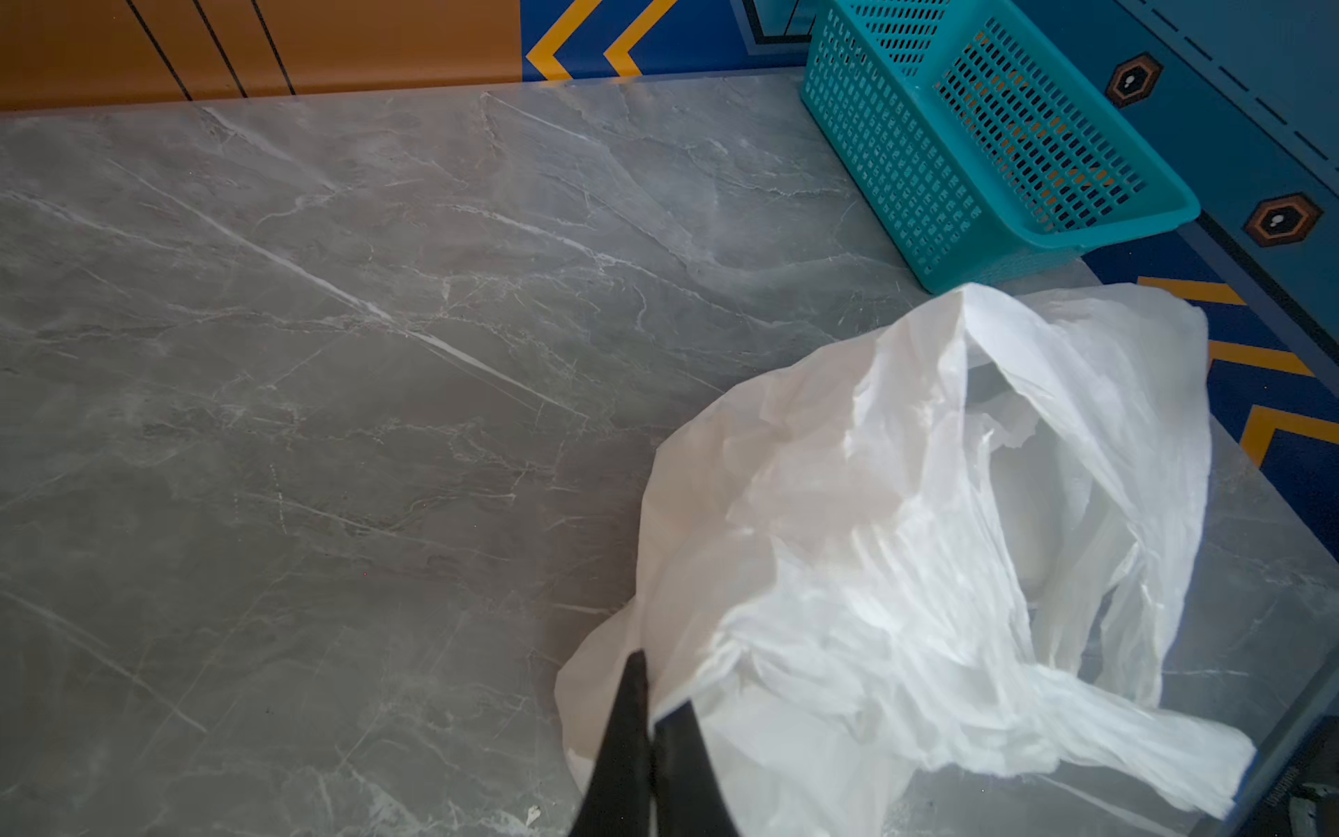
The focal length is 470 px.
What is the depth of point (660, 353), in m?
0.361
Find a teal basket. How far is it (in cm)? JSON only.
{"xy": [1006, 176], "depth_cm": 54.6}
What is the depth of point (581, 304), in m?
0.364
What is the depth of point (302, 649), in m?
0.241
